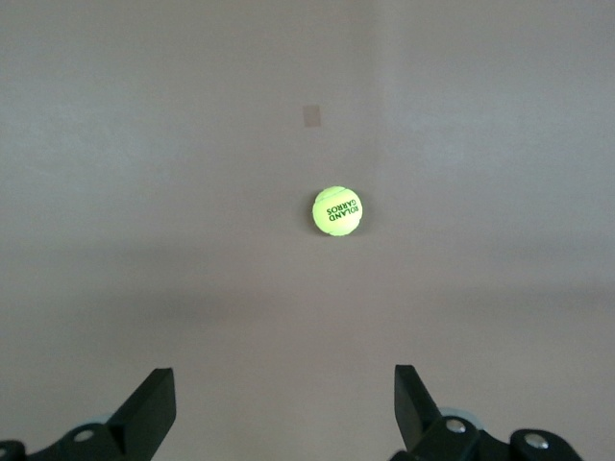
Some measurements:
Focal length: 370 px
fingertips to the tennis ball, forward component along the gripper's axis only? [m] Round it.
0.33 m
Please say if the tennis ball is on the left or right of the tool.
right
From the gripper's perspective, how far above or below its aim is the tennis ball? [m] Round it.
up by 0.06 m
